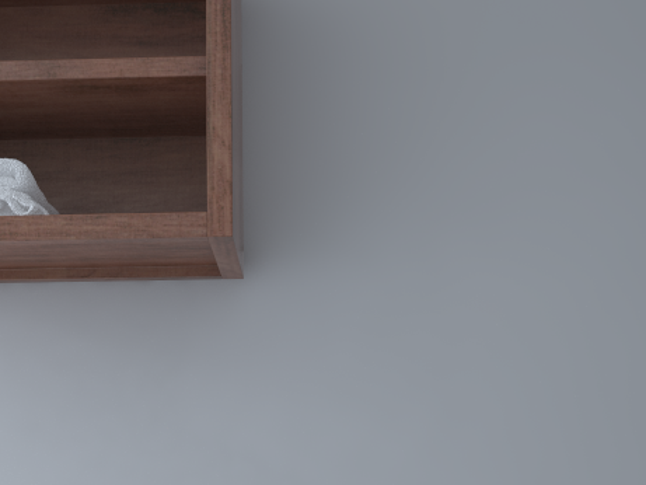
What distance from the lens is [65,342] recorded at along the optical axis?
2.24 meters

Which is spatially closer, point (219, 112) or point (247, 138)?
point (219, 112)

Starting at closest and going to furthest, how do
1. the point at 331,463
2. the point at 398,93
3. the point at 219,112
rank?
the point at 219,112 → the point at 331,463 → the point at 398,93

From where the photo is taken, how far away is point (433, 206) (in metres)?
2.30

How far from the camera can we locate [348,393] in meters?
2.23

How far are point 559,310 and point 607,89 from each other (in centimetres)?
42

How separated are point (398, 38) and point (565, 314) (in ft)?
1.96

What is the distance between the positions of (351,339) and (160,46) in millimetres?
654

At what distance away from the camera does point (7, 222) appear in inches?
75.6

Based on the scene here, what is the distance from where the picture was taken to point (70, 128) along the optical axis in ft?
7.36

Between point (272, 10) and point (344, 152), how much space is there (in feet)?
1.00

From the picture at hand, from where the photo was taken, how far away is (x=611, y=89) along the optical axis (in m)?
2.36

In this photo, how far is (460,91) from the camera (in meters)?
2.35

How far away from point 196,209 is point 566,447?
0.79 meters

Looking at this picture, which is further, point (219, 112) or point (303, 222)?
point (303, 222)

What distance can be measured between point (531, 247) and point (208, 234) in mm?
666

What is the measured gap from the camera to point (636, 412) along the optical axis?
2230 mm

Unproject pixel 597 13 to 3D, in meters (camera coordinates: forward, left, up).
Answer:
(2.39, -0.51, 0.42)

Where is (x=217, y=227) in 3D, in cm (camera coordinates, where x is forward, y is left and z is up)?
(192, 16, 2)

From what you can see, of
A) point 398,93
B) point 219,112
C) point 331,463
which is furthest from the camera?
point 398,93

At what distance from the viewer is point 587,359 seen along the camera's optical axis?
7.38ft

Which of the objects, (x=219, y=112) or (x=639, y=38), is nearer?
(x=219, y=112)

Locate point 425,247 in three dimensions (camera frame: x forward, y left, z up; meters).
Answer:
(2.29, -0.19, -0.01)
